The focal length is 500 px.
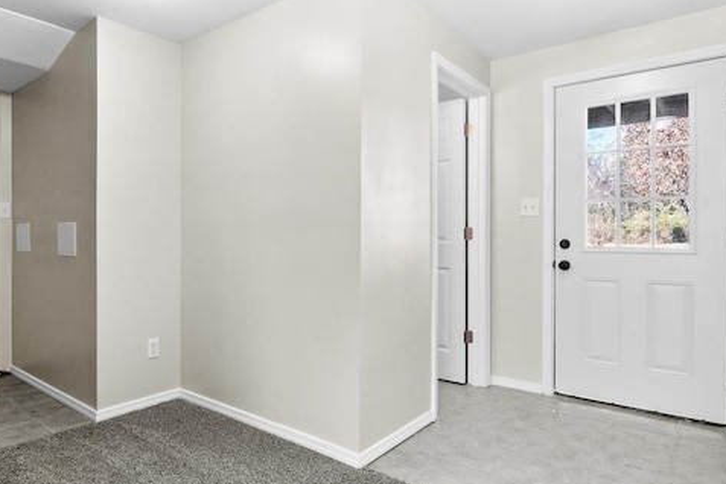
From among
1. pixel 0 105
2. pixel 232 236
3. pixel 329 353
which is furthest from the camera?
pixel 0 105

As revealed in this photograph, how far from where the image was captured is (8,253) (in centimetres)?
376

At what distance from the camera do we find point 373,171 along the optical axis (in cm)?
237

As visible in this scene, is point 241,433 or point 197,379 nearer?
point 241,433

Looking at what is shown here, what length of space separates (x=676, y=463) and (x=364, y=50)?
239 centimetres

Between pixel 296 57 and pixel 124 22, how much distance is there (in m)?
1.15

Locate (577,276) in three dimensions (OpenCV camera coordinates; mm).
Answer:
(1366, 219, 3227)

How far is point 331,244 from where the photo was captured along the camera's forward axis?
2.42 meters

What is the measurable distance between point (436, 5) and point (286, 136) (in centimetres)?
109

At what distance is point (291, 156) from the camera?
2.59m

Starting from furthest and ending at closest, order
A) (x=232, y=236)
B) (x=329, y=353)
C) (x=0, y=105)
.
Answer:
(x=0, y=105), (x=232, y=236), (x=329, y=353)

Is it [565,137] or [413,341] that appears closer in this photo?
[413,341]

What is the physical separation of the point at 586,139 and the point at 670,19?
0.77 meters

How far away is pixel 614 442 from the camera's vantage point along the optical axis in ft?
8.48

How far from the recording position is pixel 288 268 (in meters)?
2.60

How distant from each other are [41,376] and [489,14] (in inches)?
144

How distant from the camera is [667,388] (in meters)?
2.94

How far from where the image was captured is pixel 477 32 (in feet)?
10.2

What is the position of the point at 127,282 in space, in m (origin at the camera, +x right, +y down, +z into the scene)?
(-1.40, 0.24, 2.97)

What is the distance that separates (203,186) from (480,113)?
192 cm

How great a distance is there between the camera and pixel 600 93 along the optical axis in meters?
3.14

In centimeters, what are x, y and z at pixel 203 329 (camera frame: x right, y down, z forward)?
(-100, 55, 311)

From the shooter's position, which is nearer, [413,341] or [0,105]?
[413,341]
